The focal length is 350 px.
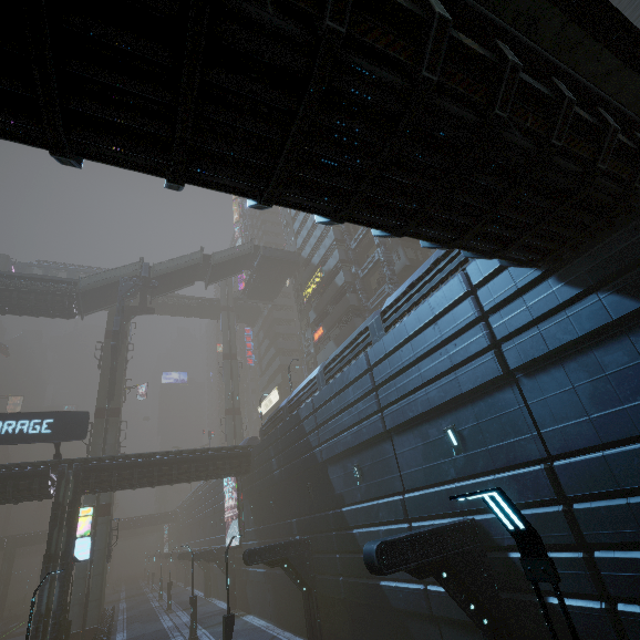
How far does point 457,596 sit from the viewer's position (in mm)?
8904

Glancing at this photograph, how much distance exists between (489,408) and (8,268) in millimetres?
62810

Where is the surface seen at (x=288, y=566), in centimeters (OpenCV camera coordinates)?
(-164, 1292, 1816)

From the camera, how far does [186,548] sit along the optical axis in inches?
2306

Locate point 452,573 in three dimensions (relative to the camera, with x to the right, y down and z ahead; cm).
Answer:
(351, 671, 912)

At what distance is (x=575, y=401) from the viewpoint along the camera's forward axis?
27.1 feet

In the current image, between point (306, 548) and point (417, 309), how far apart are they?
48.1ft

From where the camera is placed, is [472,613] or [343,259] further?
[343,259]

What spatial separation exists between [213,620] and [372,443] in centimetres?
2506

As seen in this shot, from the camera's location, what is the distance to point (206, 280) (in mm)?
47257

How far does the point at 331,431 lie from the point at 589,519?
11.8 metres

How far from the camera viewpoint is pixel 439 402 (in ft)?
38.5

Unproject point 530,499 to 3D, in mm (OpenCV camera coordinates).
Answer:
(5332, 4543, 8722)

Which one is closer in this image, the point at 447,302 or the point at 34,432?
the point at 447,302

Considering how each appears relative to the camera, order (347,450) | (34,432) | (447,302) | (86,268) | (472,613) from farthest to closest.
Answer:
1. (86,268)
2. (34,432)
3. (347,450)
4. (447,302)
5. (472,613)

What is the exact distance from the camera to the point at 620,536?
23.1 ft

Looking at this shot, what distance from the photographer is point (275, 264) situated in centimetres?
4957

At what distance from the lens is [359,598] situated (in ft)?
48.3

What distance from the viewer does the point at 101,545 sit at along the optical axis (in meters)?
30.3

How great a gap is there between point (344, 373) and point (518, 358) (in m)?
9.09

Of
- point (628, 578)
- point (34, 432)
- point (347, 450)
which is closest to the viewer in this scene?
point (628, 578)

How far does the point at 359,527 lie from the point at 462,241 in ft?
45.1
